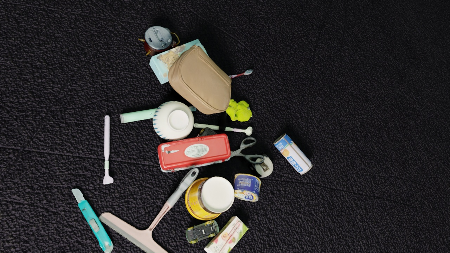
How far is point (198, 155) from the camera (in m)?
0.88
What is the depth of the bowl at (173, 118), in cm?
90.7
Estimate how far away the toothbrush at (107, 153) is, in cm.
85.9
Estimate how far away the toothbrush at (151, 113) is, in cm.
93.6
